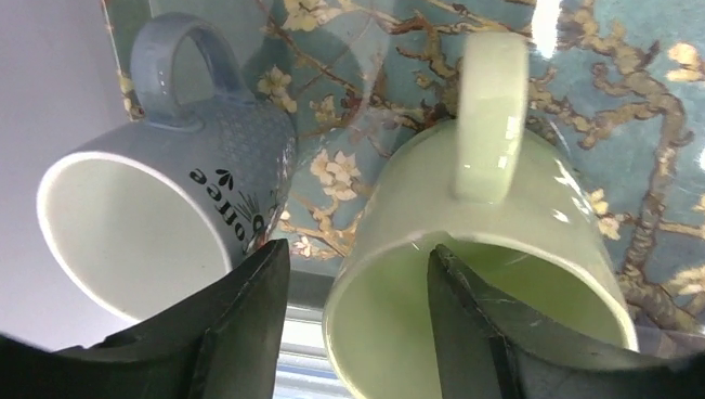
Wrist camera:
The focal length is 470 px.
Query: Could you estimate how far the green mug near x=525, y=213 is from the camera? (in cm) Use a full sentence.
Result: From the lens, the green mug near x=525, y=213 is about 12.1 centimeters away.
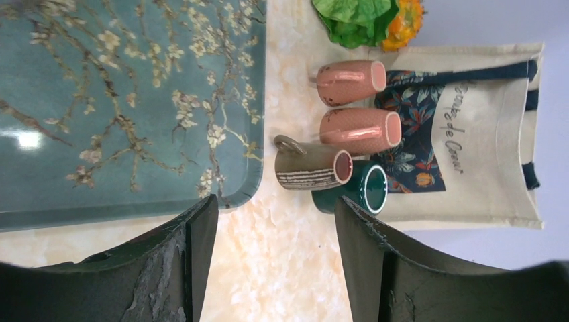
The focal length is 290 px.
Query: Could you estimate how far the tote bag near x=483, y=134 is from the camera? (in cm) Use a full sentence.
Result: From the lens, the tote bag near x=483, y=134 is about 36.2 centimeters away.
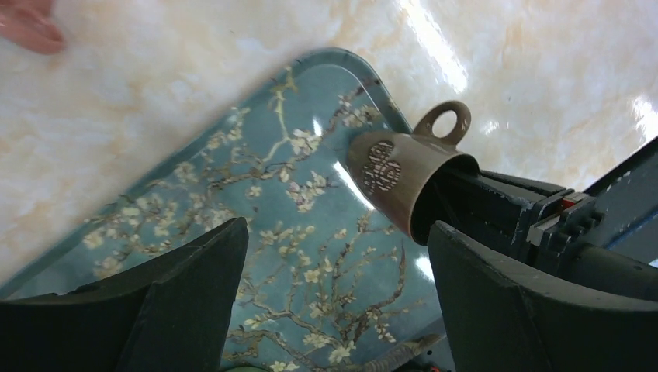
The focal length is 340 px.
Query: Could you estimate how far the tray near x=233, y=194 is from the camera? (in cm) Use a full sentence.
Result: From the lens, the tray near x=233, y=194 is about 29.0 centimeters away.
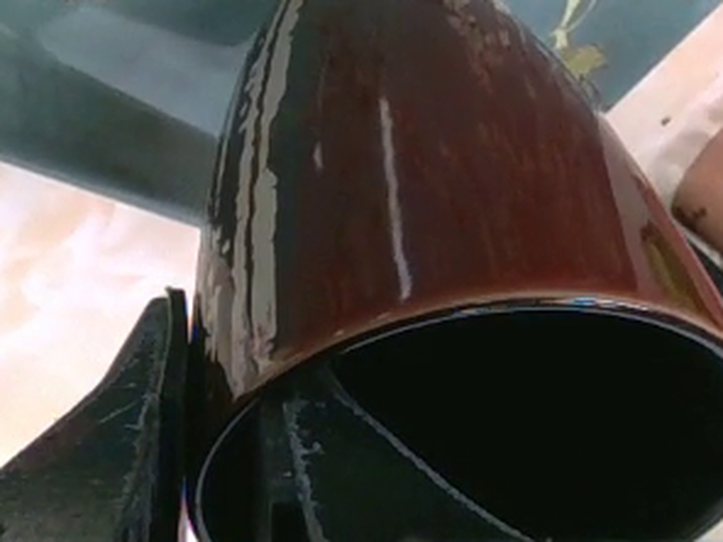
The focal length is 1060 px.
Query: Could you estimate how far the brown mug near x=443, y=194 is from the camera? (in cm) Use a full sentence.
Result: From the lens, the brown mug near x=443, y=194 is about 11.5 centimeters away.
